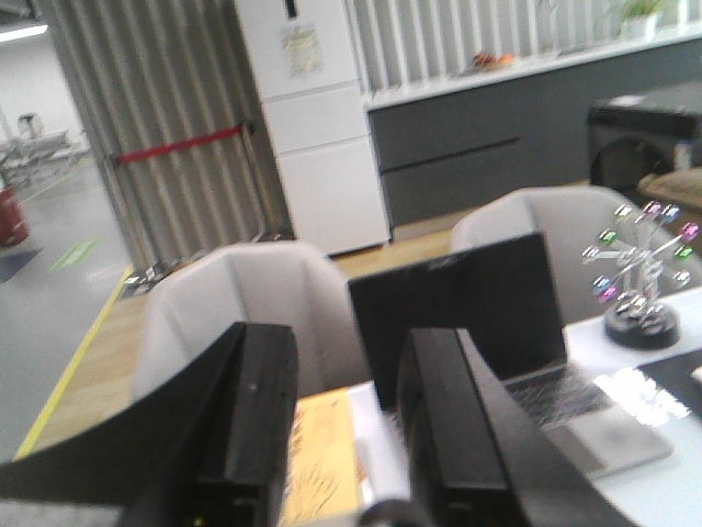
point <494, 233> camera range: 1091 millimeters
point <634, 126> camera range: 2051 millimeters
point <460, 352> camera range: 103 millimeters
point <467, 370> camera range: 97 millimeters
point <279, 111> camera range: 3091 millimeters
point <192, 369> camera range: 91 millimeters
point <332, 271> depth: 1101 millimeters
